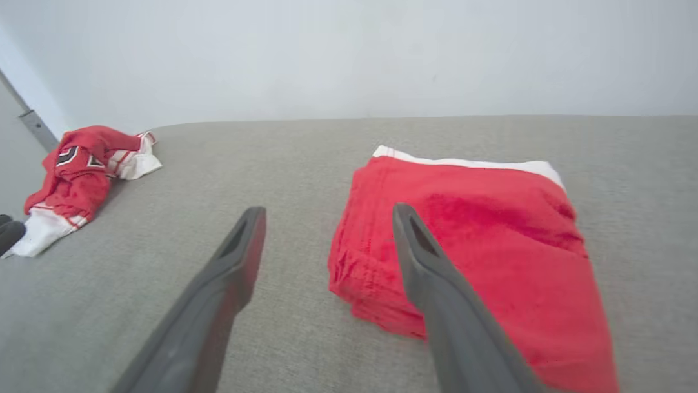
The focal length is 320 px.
which one is more distant point (339, 139) or point (582, 97) point (582, 97)
Could you check if point (427, 255) is closer to the camera than 0.07 m? True or false? false
Let me know the depth of point (363, 204). 0.231 m
Find the depth of point (68, 186). 0.396 m
How far off is point (226, 137) from whoever took this picture? 0.491 m
I want to know how far point (433, 20) is from the camera. 0.502 m
